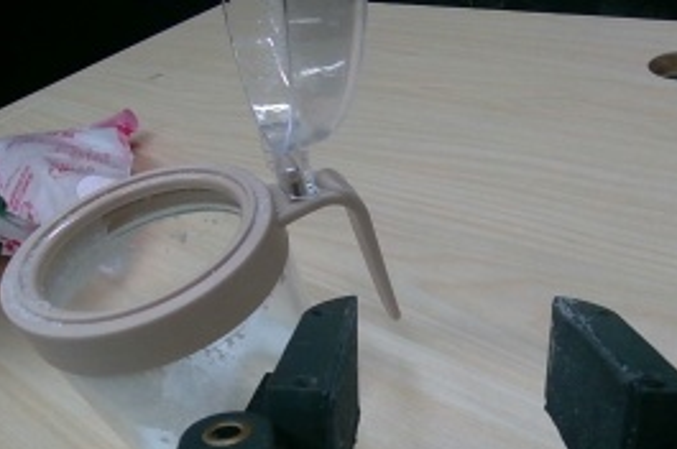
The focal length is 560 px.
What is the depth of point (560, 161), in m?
0.32
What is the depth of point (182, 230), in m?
0.19
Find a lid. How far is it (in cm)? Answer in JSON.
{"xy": [136, 276], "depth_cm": 18.2}
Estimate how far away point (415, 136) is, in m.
0.37
